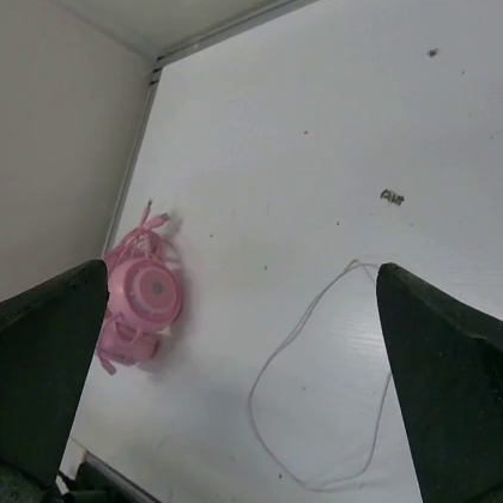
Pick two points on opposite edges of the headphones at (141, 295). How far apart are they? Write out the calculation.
True size ≈ 24.0 cm
Edge pixels: (136, 363), (149, 203)
Size in the image = sqrt((149 - 136)^2 + (363 - 203)^2) = 161 px
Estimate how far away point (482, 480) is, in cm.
8.0
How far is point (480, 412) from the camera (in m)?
0.08
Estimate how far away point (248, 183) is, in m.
0.65
